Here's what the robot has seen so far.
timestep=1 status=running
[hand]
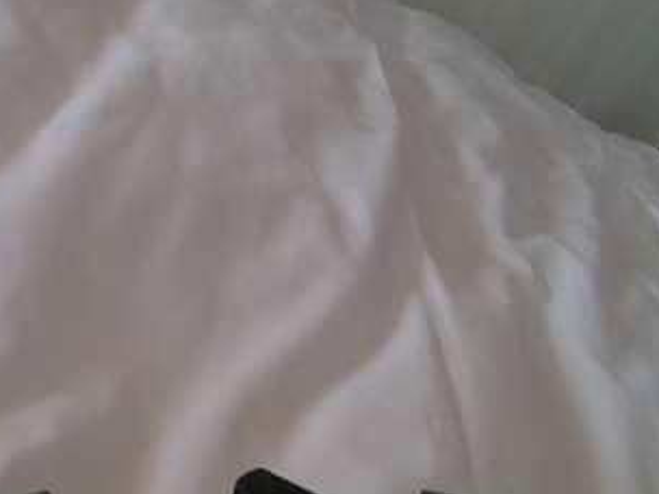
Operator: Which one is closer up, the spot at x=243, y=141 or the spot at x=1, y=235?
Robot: The closer one is the spot at x=1, y=235.
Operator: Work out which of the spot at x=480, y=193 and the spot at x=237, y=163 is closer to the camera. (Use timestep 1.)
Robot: The spot at x=237, y=163, by the look of it.
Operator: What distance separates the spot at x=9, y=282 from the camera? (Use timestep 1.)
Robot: The depth is 0.292 m.
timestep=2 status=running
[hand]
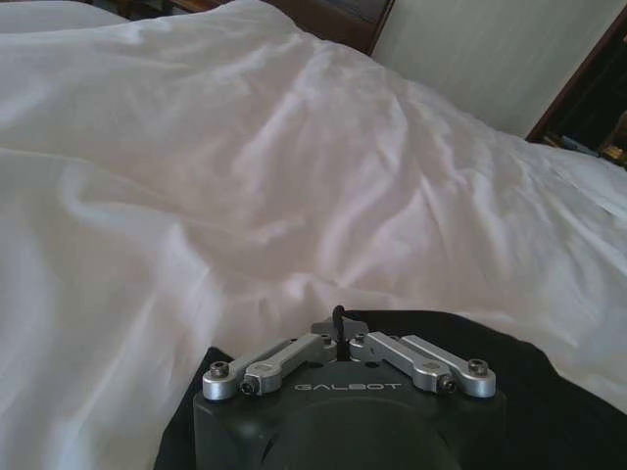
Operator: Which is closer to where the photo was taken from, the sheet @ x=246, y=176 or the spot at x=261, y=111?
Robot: The sheet @ x=246, y=176 is closest.
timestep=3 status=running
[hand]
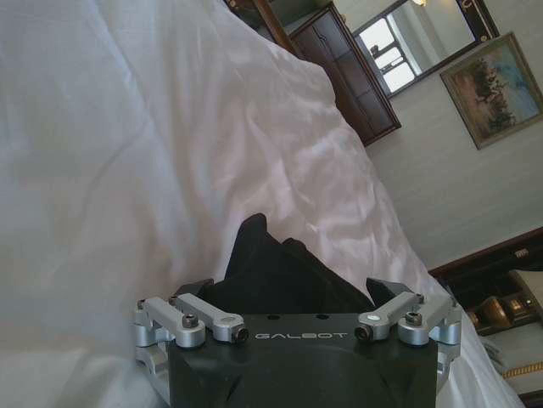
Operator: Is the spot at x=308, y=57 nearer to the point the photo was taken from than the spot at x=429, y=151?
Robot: yes
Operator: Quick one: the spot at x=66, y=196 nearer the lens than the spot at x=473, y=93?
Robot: yes
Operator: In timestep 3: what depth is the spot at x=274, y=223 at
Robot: 0.302 m.
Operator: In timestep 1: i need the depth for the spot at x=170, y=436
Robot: Around 0.279 m.
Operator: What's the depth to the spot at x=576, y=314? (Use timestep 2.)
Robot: The depth is 0.386 m.
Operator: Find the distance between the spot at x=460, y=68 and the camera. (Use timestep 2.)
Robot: The depth is 2.984 m.
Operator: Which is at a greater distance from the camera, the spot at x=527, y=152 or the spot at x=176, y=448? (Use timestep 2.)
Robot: It's the spot at x=527, y=152.
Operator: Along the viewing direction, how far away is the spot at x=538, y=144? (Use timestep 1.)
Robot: Maybe 0.957 m.
